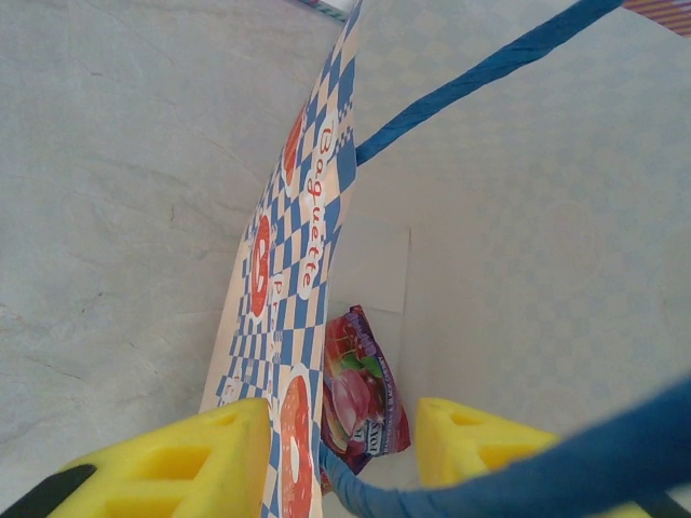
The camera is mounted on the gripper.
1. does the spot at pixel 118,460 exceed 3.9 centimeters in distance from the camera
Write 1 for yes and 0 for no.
1
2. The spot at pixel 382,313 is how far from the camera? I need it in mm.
It's roughly 403 millimeters from the lens.
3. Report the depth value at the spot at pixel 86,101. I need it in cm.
Approximately 34.6 centimeters.
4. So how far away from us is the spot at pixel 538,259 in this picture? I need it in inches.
It's roughly 11.5 inches from the lens.
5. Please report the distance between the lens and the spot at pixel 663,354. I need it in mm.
Maybe 209 millimeters.
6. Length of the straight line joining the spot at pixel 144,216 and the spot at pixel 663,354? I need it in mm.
I'd say 358 millimeters.
